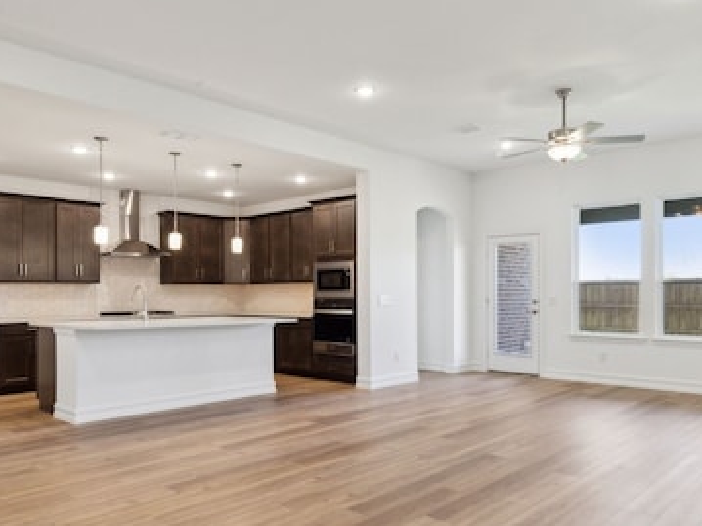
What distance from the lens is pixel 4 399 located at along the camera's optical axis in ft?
22.4

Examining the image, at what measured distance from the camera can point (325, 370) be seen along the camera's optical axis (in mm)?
8399

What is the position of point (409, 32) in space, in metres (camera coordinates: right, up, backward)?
(0.41, 1.64, -4.30)

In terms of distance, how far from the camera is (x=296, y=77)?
513 cm

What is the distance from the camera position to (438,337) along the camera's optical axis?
30.1 feet

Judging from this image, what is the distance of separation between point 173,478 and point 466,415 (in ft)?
10.1

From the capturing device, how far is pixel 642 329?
25.0ft

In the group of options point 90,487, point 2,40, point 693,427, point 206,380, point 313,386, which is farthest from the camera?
point 313,386

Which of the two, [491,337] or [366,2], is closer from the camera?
[366,2]

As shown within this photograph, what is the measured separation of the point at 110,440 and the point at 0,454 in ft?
2.60

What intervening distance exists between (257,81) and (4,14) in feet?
6.43

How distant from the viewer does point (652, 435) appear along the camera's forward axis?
5007 millimetres

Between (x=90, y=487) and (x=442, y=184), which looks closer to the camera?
(x=90, y=487)

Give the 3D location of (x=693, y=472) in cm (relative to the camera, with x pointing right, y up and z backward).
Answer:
(233, -144, -399)

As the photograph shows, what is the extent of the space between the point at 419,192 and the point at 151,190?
430 centimetres

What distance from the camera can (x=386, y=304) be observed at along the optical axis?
7672 mm

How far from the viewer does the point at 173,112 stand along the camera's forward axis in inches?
211

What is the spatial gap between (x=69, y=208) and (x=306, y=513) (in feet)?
22.1

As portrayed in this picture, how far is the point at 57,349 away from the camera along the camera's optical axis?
230 inches

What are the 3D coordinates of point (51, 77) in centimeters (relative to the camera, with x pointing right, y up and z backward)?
(-233, 143, -456)

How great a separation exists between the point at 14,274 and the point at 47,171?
1.46m

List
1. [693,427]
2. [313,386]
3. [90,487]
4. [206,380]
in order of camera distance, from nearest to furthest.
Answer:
[90,487] → [693,427] → [206,380] → [313,386]

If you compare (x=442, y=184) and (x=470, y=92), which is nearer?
(x=470, y=92)
